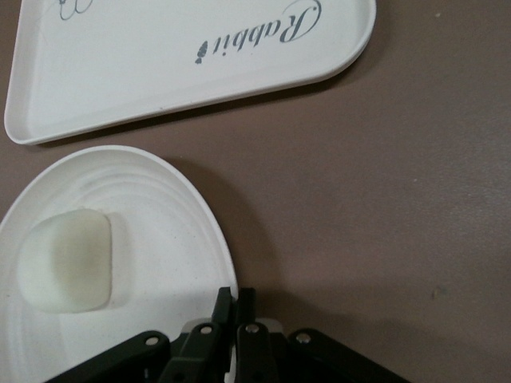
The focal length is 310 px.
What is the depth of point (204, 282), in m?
0.175
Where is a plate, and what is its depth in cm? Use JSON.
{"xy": [159, 231], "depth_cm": 19.0}
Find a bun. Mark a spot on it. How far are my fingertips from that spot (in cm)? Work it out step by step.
Where the fingertips would meet: pixel (237, 305), depth ≈ 16.4 cm
Bun: pixel (65, 259), depth ≈ 17.2 cm
Ahead = object depth − fingertip depth = 17.2 − 16.4 = 0.8 cm
Right of the fingertips ≈ -9.7 cm
Down from the fingertips ≈ -2.2 cm
Straight-line distance = √(ahead² + right² + down²) = √(0.8² + (-9.7)² + (-2.2)²) = 10.0 cm
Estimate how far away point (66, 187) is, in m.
0.206
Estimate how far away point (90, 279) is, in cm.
18.3
